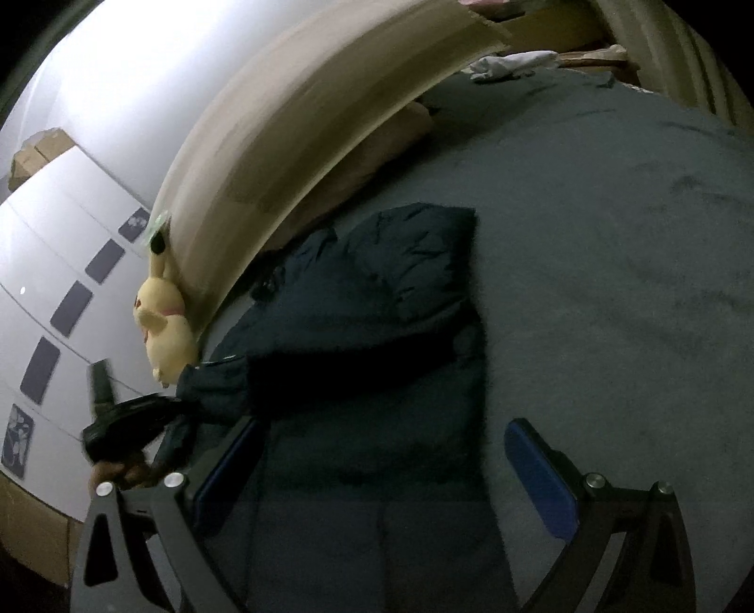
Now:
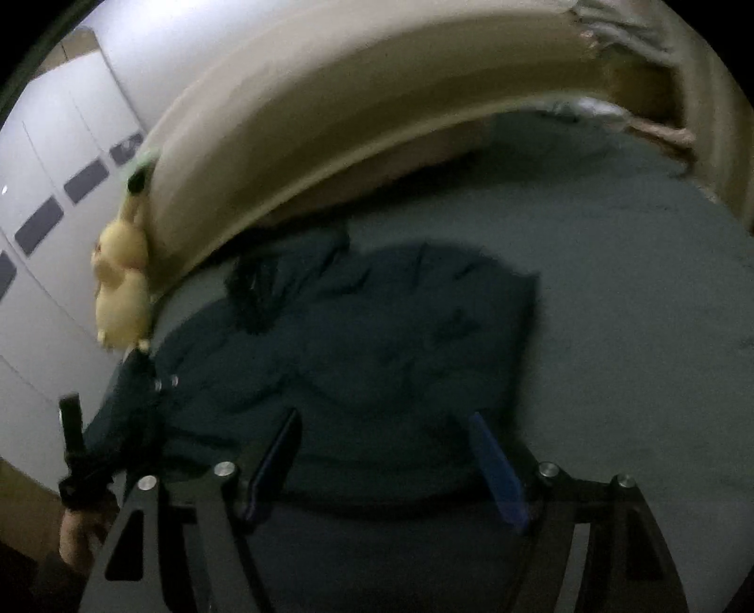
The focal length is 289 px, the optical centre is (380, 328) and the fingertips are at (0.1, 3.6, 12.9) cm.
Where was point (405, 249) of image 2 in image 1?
[370, 219]
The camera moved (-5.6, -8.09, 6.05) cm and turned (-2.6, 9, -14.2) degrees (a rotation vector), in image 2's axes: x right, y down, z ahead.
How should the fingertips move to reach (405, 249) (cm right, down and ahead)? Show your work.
Same point in image 1: (370, 219)
Lens distortion: small
Without the rotation = (370, 219) rotated by (2.6, -9, 14.2) degrees = (354, 198)
Shift in x = 354 − 405 = -51 px
Pixels from centre = 354 − 380 = -26 px
Depth = (focal length × move right − pixels from centre × move ahead) / shift = (289 × (-5.6) − (-26) × 6.05) / (-51) = (-1618.4 − (-157.3)) / (-51) = -1461.1 / (-51) = 28.6 cm
Right of the camera ≈ 2.5 cm
Down from the camera ≈ -8.0 cm
From the fingertips = (right, down, depth) − fingertips = (2.5, -8.0, 28.6) − (0.1, 3.6, 12.9) = (2.4, -11.6, 15.7) cm
Between the fingers? no
